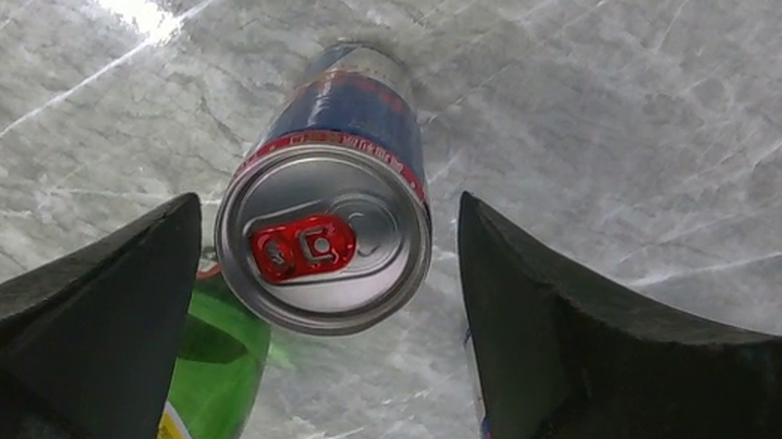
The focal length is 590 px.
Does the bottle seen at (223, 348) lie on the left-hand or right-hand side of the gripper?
I'd say left.
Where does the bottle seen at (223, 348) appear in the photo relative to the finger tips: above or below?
In the photo, the bottle seen at (223, 348) is below the finger tips.
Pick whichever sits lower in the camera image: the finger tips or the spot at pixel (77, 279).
In the camera image, the spot at pixel (77, 279) appears lower than the finger tips.
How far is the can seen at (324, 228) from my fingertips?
My estimate: 0.5 in.
